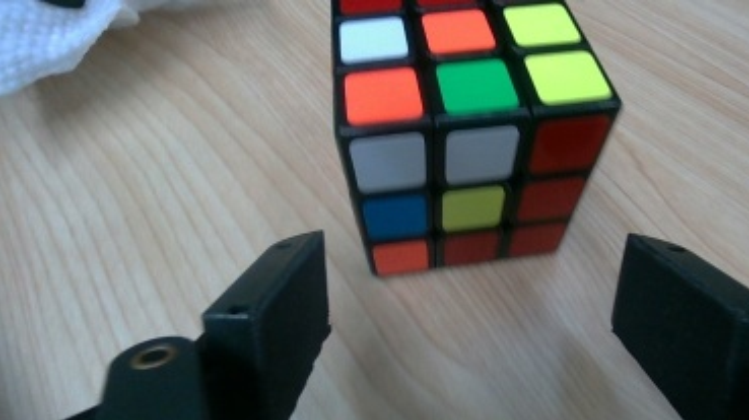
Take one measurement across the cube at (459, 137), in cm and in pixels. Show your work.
True size ≈ 5.4 cm
Edges: (335, 137), (607, 137)
Size in pixels = 607 − 335 = 272 px
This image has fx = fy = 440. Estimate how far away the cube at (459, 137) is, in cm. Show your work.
Distance from the camera = focal length × true size ÷ size in pixels = 440 × 5.4 ÷ 272 = 8.7 cm
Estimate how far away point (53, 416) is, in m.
0.110
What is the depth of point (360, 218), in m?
0.093
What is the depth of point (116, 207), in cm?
14.5
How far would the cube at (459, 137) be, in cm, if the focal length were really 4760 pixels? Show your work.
Distance from the camera = focal length × true size ÷ size in pixels = 4760 × 5.4 ÷ 272 = 94.5 cm
